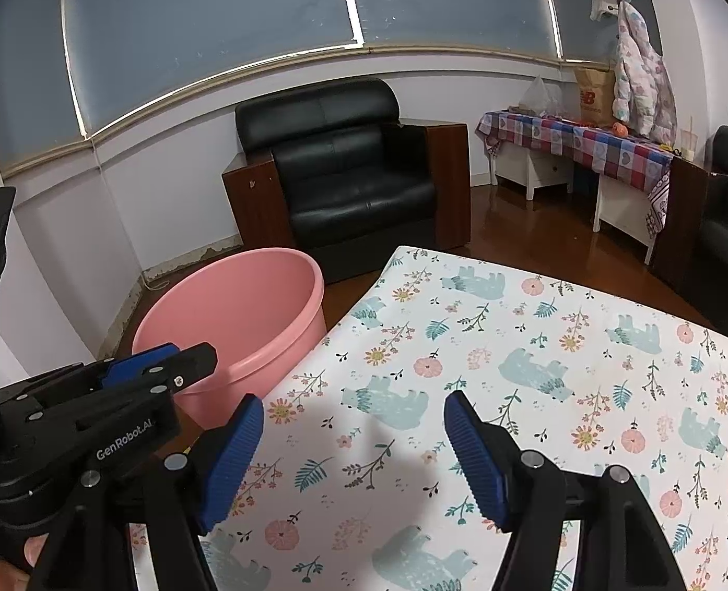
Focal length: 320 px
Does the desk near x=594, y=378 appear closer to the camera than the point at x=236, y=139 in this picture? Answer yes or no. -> yes
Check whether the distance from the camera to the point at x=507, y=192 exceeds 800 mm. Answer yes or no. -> yes
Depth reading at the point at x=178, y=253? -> It's about 1683 mm away.
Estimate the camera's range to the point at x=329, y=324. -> About 1094 mm from the camera.
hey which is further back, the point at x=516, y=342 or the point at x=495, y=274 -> The point at x=495, y=274 sits farther back.
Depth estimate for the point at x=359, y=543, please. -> Around 146 mm.
